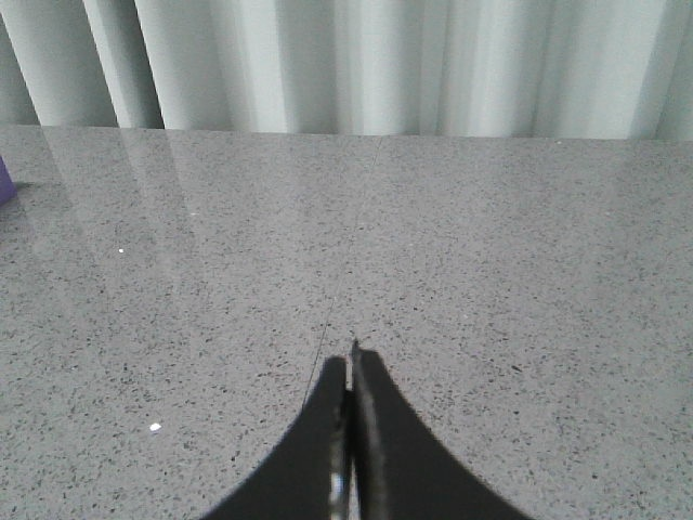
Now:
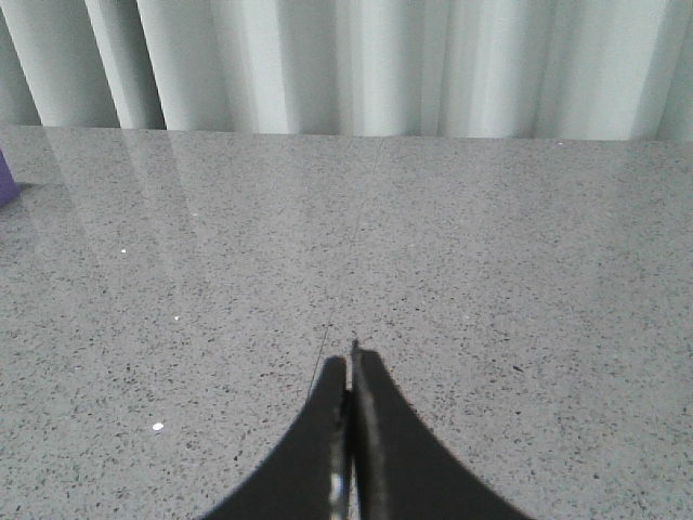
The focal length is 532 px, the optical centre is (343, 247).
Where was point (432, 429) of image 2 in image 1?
[431, 429]
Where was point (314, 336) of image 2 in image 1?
[312, 336]
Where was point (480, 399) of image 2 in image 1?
[478, 398]
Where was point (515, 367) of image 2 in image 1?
[514, 367]
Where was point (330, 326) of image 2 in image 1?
[328, 326]
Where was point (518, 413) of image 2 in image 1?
[516, 413]
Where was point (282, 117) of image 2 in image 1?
[280, 116]
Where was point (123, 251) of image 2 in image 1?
[121, 251]
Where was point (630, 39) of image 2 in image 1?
[629, 38]
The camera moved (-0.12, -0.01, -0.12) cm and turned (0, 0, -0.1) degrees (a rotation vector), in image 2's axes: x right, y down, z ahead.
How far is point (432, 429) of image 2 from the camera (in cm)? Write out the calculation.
Same point in image 1: (431, 429)
Lens distortion: small
With the camera's turn undone = (431, 429) rotated by (0, 0, 0.1) degrees = (431, 429)
Shift in x = 431 − 432 = -1 px, too small to triangulate
Estimated depth ≈ 29.3 cm
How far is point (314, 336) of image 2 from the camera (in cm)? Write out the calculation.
Same point in image 1: (312, 336)
Lens distortion: small
With the camera's turn undone = (312, 336) rotated by (0, 0, 0.1) degrees = (312, 336)
Shift in x = 312 − 314 = -2 px, too small to triangulate
Estimated depth ≈ 35.8 cm
